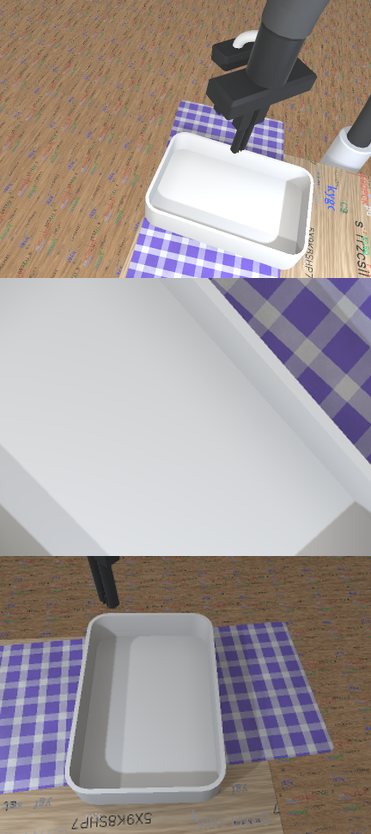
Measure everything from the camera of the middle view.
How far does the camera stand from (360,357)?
1.157 ft

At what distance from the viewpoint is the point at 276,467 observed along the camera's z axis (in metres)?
0.342

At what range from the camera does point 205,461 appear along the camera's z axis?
33.3cm

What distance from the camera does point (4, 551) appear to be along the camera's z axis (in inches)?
12.26
